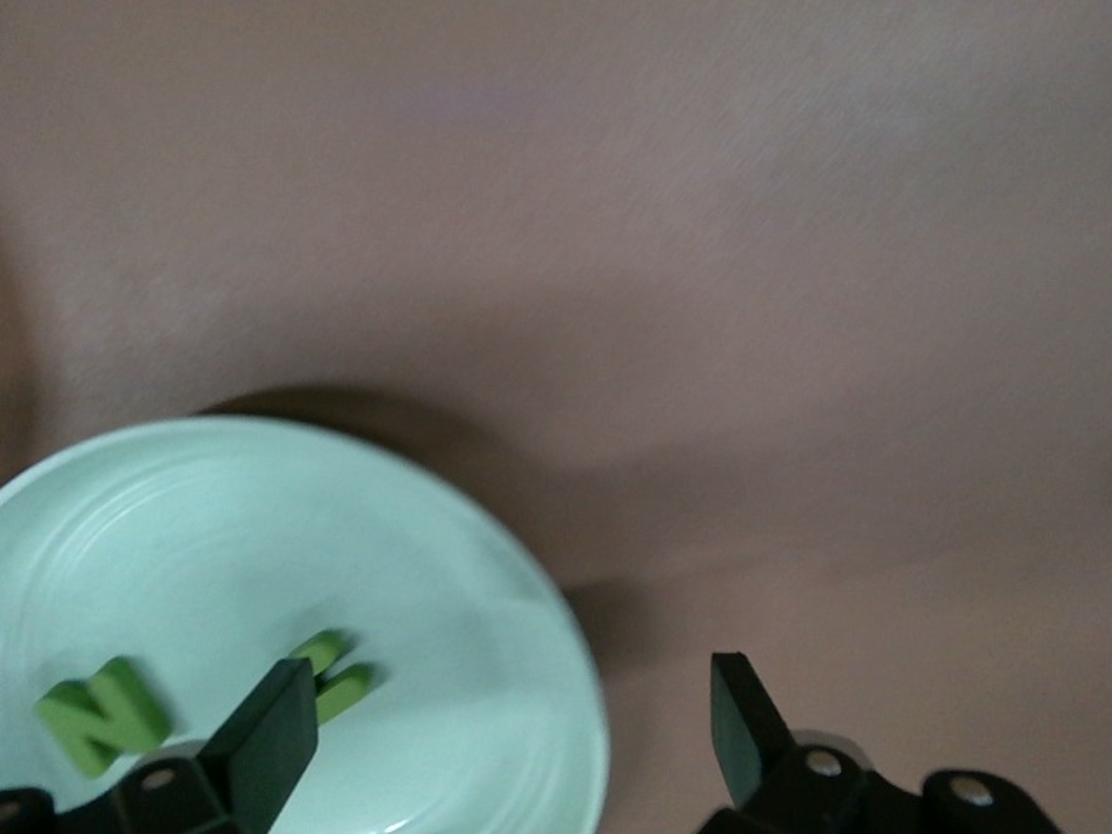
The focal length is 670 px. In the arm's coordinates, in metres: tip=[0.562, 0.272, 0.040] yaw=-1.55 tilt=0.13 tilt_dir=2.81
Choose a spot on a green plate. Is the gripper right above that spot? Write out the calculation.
Green plate: pixel (195, 546)
Spot straight below the gripper: (524, 607)
Error right in the picture ≈ -0.099 m
Error up in the picture ≈ 0.014 m
Picture right, in the arm's axes = (cos(yaw), sin(yaw)) = (cos(-1.55), sin(-1.55)) = (0.021, -1.000)
Picture up, in the arm's axes = (-sin(yaw), cos(yaw)) = (1.000, 0.021)
Move = error right × picture right + error up × picture up = -0.099 × (0.021, -1.000) + 0.014 × (1.000, 0.021) = (0.012, 0.099) m
Goal = tip + move = (0.562, 0.272) + (0.012, 0.099) = (0.574, 0.371) m
Length of the move = √(0.012² + 0.099²) = 0.100 m
Lined up (within 0.02 m)? 0.100 ≥ 0.02, so no
